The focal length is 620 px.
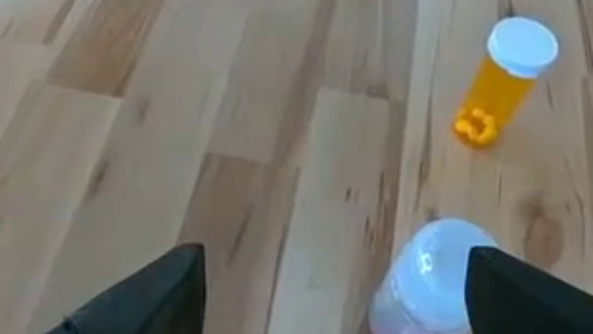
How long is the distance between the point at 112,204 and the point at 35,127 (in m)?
0.054

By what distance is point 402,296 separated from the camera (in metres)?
0.204

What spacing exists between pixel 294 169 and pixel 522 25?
11.2 centimetres

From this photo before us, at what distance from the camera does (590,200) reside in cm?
28.4

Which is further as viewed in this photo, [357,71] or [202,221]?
[357,71]

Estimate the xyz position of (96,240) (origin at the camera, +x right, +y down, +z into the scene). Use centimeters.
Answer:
(-8.1, 3.0, 25.0)

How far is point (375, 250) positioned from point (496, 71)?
0.088 meters

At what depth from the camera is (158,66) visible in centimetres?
30.0

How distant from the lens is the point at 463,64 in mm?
321

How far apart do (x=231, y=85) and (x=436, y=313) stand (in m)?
0.153

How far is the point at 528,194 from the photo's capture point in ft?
0.927

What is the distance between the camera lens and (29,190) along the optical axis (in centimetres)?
25.9

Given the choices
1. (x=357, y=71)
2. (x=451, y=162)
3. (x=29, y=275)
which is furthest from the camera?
(x=357, y=71)

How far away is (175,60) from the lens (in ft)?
0.996

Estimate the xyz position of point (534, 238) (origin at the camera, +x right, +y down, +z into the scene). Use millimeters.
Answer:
(104, 31, 271)

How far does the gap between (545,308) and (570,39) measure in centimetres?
29.7

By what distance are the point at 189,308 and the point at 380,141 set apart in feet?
0.688

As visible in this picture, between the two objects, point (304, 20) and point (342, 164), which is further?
point (304, 20)

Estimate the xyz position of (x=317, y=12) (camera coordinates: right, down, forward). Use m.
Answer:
(0.011, -0.082, 0.330)

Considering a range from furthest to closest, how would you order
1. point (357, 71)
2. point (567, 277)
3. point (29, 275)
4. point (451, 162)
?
point (357, 71), point (451, 162), point (567, 277), point (29, 275)

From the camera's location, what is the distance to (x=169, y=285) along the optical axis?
0.086 meters

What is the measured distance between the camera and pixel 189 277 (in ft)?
0.298

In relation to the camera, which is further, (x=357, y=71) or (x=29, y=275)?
(x=357, y=71)
